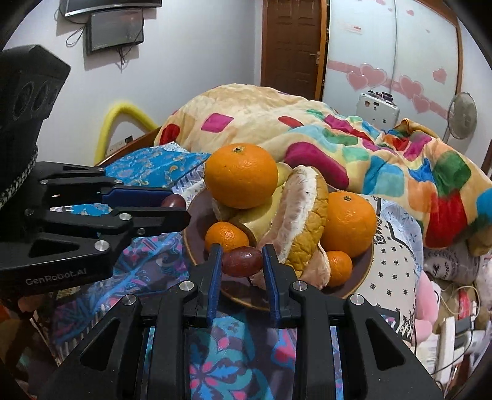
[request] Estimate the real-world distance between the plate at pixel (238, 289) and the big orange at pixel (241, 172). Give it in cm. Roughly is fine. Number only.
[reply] 9
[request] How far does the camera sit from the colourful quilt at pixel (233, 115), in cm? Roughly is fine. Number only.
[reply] 56
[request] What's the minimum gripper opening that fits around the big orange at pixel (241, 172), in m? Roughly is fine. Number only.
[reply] 0.06
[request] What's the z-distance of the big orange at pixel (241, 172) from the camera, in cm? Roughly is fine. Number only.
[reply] 14
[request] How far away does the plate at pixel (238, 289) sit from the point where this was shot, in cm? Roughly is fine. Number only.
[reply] 13
